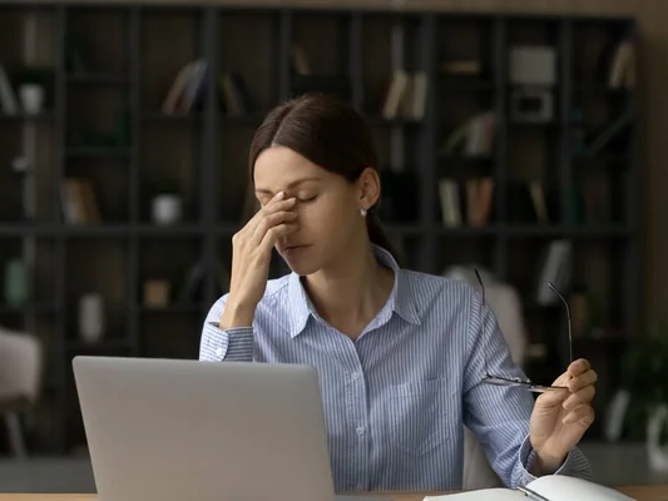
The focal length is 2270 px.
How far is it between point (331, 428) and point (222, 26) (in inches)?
301

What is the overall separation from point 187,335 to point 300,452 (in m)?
8.65

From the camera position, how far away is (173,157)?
37.2ft

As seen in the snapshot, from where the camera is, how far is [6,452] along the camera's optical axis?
429 inches

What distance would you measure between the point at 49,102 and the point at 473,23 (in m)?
2.26

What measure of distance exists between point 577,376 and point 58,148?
7822 mm

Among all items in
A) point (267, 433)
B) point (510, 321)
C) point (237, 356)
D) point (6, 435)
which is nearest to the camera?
point (267, 433)

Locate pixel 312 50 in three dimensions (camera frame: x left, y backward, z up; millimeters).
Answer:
(108, -11513, 1014)

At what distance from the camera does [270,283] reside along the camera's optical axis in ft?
13.8

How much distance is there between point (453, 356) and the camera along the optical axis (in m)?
4.00

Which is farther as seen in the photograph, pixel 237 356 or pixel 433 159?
pixel 433 159

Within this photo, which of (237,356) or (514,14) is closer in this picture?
(237,356)

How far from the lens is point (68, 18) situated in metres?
11.1

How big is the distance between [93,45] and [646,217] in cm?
313

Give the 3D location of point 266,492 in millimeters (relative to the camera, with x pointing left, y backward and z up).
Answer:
(86, -2876, -307)

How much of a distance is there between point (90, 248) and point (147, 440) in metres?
8.45

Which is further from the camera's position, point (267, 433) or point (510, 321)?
point (510, 321)

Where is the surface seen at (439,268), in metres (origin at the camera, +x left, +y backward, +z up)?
(-0.53, -11.49, -0.09)

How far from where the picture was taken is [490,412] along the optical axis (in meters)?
3.96

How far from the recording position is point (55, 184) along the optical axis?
1110cm

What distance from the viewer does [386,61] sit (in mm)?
11652

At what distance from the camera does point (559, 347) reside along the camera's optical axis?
462 inches

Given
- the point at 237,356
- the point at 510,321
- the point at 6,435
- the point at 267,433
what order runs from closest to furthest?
1. the point at 267,433
2. the point at 237,356
3. the point at 510,321
4. the point at 6,435
